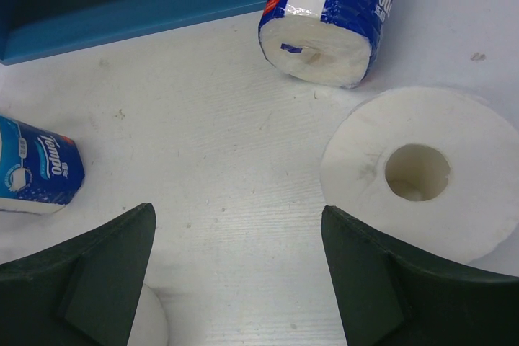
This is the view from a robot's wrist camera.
Claim one: the blue-and-white roll at (x=318, y=34) sits left of the white roll at (x=429, y=172). Claim two: the blue-and-white roll at (x=318, y=34) sits right of the white roll at (x=429, y=172). Which claim is false, the second claim or the first claim?
Answer: the second claim
If the hand sits mid-frame, which side of it, left or right, has more room to spare because of the white roll at (x=429, y=172)?
Answer: left
